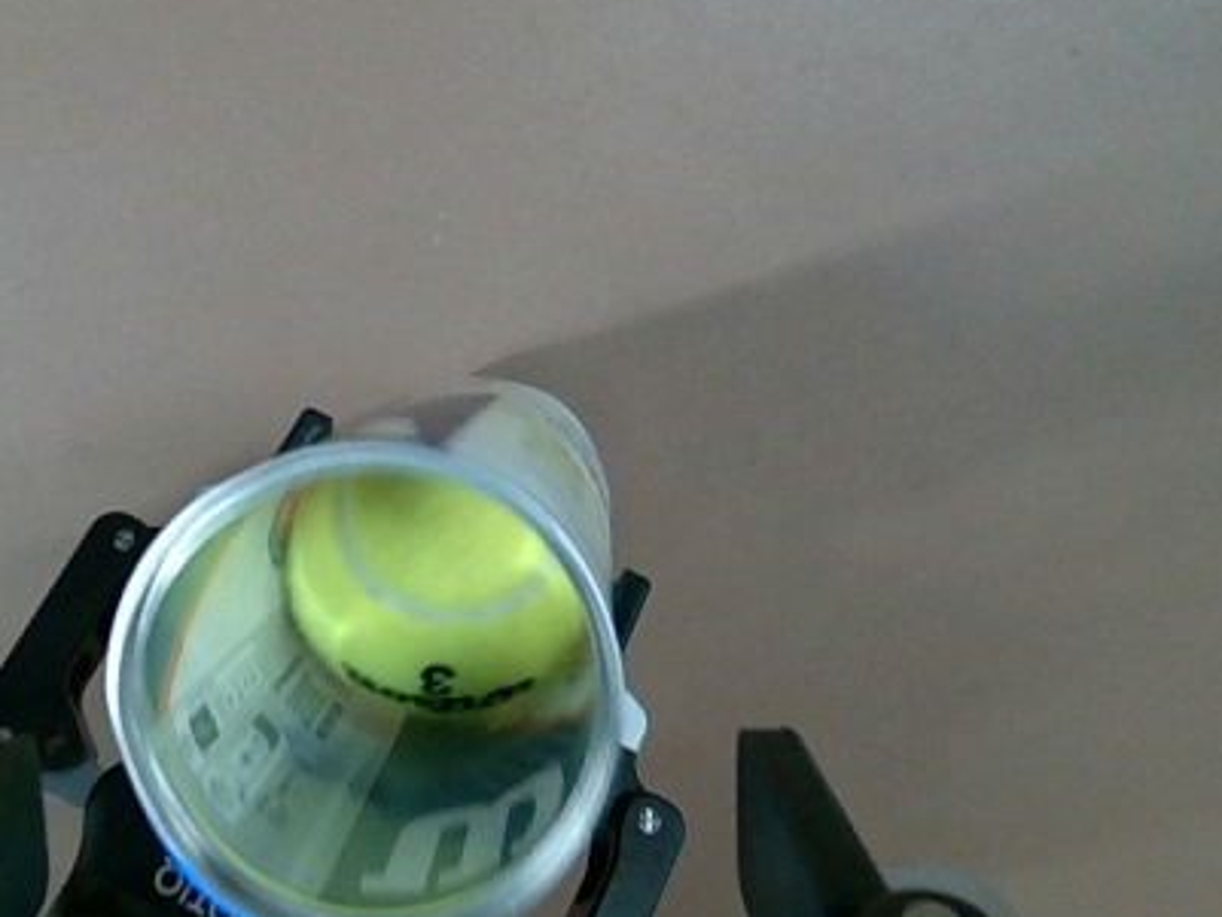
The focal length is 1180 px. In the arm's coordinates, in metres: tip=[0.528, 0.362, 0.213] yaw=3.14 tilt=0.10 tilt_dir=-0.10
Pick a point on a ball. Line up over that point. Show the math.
Ball: at (434, 595)
Spot straight below the gripper: (433, 632)
Gap right in the image ≈ 0.000 m
Gap up in the image ≈ 0.006 m
Image right, in the arm's axes = (cos(yaw), sin(yaw)) = (cos(3.14), sin(3.14)) = (-1.000, 0.002)
Image up, in the arm's axes = (-sin(yaw), cos(yaw)) = (-0.002, -1.000)
Move = gap right * image right + gap up * image up = 0.000 * (-1.000, 0.002) + 0.006 * (-0.002, -1.000) = (0.000, -0.006) m
Target = tip + move = (0.528, 0.362) + (0.000, -0.006) = (0.528, 0.356) m
Distance to move = sqrt(0.000^2 + (-0.006)^2) = 0.006 m
Lined up to begin with (within 0.02 m)? 0.006 < 0.02, so yes
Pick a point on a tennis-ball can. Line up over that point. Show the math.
Tennis-ball can: at (364, 671)
Spot straight below the gripper: (433, 632)
Gap right in the image ≈ -0.012 m
Gap up in the image ≈ -0.006 m
Image right, in the arm's axes = (cos(yaw), sin(yaw)) = (cos(3.14), sin(3.14)) = (-1.000, 0.002)
Image up, in the arm's axes = (-sin(yaw), cos(yaw)) = (-0.002, -1.000)
Move = gap right * image right + gap up * image up = -0.012 * (-1.000, 0.002) + (-0.006) * (-0.002, -1.000) = (0.012, 0.006) m
Target = tip + move = (0.528, 0.362) + (0.012, 0.006) = (0.540, 0.368) m
Distance to move = sqrt(0.012^2 + 0.006^2) = 0.013 m
Lined up to begin with (within 0.02 m)? 0.013 < 0.02, so yes
